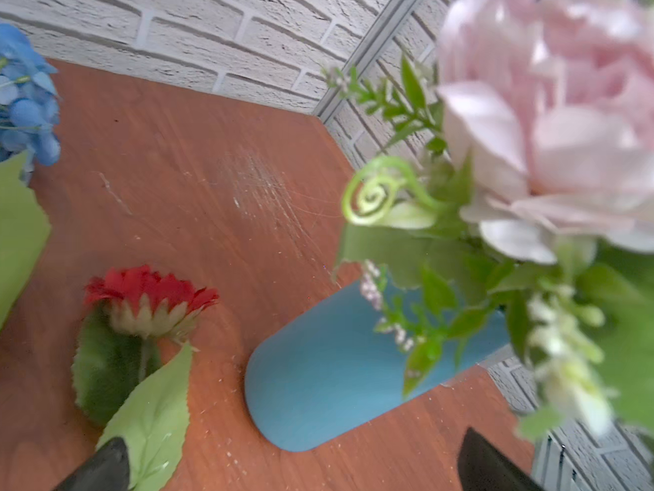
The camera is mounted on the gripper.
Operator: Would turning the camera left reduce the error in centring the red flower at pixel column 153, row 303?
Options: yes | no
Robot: yes
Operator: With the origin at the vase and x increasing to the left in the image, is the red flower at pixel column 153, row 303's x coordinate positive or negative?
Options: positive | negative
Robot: positive
